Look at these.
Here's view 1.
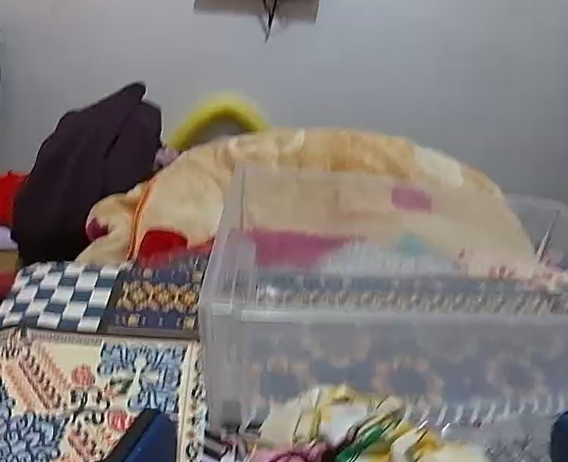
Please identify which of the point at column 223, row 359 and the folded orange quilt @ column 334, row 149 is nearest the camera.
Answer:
point at column 223, row 359
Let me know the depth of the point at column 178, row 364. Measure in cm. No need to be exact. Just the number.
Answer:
25
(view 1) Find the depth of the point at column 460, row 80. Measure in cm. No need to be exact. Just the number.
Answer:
157
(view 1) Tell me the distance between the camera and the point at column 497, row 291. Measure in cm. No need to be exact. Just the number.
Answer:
33
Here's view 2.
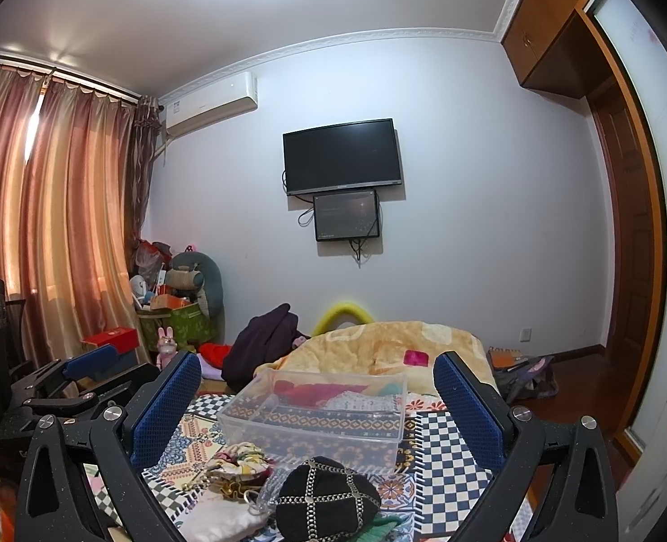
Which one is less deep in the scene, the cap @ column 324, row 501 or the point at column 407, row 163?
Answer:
cap @ column 324, row 501
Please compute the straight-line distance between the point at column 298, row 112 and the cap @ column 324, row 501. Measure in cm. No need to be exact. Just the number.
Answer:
203
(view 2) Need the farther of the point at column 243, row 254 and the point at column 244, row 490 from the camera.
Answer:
point at column 243, row 254
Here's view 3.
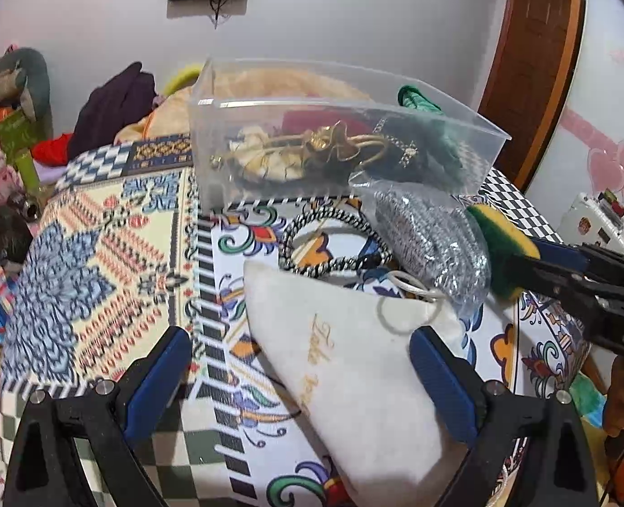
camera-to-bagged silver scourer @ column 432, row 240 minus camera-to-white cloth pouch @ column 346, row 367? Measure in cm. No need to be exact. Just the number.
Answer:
4
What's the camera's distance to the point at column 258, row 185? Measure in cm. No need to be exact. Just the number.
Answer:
17
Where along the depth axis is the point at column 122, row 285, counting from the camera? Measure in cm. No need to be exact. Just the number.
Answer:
13
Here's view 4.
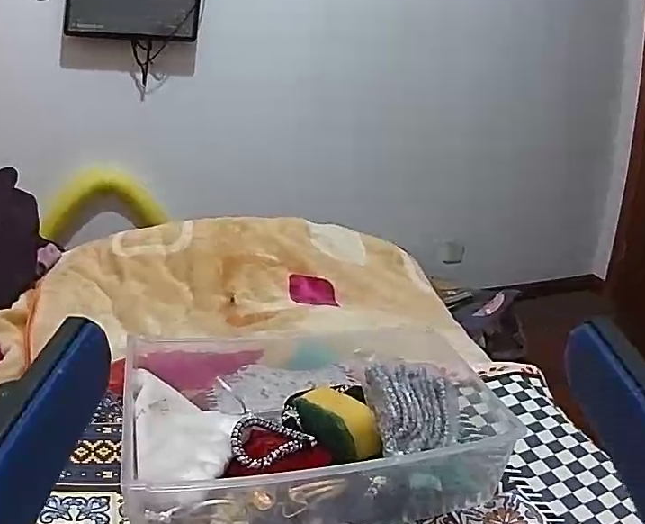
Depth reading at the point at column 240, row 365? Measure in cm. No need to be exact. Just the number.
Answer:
44
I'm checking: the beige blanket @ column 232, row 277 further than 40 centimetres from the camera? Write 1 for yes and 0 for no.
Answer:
1
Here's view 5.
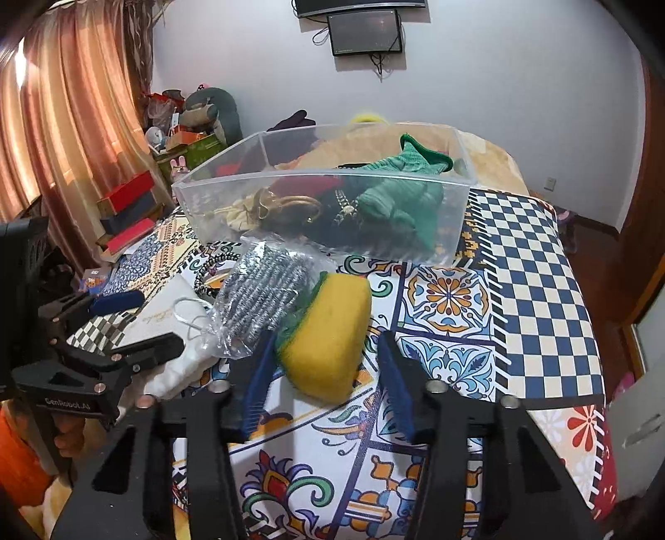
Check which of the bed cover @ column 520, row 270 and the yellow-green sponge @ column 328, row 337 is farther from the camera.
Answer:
bed cover
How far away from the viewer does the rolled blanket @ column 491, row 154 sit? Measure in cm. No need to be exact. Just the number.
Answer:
62
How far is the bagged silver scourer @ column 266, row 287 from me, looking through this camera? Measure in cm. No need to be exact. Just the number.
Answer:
15
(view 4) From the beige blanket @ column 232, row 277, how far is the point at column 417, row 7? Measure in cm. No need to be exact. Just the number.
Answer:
127
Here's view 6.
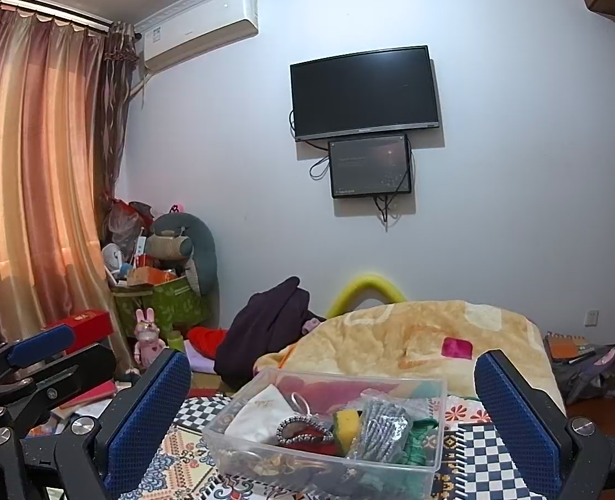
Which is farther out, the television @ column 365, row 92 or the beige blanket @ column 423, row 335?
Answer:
television
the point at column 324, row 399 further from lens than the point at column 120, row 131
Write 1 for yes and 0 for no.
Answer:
0
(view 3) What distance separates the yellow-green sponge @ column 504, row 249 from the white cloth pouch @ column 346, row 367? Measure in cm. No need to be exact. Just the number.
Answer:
12
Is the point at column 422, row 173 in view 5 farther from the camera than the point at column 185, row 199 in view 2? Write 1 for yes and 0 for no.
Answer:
0
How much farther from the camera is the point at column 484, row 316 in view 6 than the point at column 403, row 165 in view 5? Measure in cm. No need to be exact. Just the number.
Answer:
69
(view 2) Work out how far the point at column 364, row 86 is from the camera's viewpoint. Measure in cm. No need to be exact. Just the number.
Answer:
161
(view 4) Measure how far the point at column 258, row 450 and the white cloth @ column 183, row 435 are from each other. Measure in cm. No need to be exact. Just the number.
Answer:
5
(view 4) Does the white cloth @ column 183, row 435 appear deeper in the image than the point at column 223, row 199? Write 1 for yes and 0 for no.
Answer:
0
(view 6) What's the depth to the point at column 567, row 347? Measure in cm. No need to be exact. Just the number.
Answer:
121
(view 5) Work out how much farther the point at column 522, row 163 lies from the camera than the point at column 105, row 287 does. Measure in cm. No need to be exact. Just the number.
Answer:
91
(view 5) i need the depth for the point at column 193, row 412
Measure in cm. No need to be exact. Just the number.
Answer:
6
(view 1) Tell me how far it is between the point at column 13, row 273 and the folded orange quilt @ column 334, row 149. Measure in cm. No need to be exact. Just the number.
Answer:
64
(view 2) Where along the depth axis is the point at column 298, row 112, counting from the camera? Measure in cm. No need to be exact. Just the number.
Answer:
172
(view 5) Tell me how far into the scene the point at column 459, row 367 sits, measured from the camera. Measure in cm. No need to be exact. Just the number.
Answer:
12
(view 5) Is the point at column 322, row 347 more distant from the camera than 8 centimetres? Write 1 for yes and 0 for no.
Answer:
1
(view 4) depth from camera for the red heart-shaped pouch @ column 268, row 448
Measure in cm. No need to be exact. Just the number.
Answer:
36
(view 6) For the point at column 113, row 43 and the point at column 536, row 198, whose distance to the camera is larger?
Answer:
point at column 113, row 43
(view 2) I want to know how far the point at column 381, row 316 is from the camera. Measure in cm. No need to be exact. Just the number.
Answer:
176
